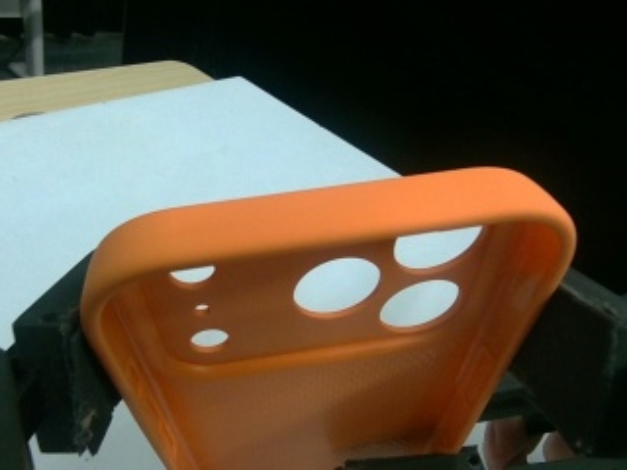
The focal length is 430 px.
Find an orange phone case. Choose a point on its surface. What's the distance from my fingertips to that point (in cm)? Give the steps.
Where the fingertips would meet: pixel (312, 263), depth ≈ 11.4 cm
Orange phone case: pixel (271, 376), depth ≈ 8.7 cm
Forward = object depth - fingertip depth = 8.7 - 11.4 = -2.7 cm
Right of the fingertips ≈ -1.1 cm
Down from the fingertips ≈ 2.1 cm
Total distance = sqrt(forward^2 + right^2 + down^2) = sqrt((-2.7)^2 + (-1.1)^2 + 2.1^2) = 3.6 cm
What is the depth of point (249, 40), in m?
1.297
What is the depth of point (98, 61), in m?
1.977
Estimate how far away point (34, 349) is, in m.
0.064
